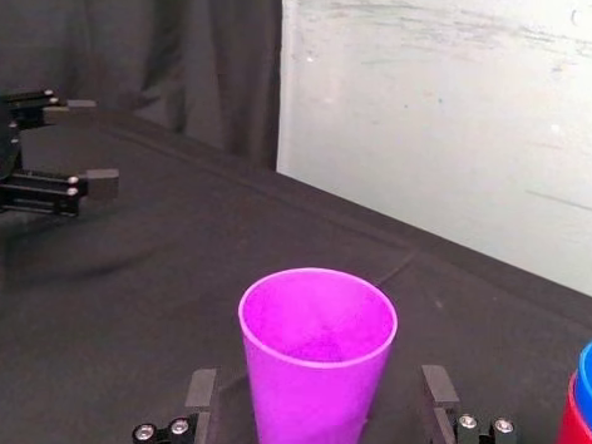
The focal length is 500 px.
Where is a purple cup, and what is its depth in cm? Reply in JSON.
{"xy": [320, 325], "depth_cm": 23.8}
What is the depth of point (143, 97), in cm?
80.9
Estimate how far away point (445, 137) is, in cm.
71.2
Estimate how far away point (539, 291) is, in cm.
36.6
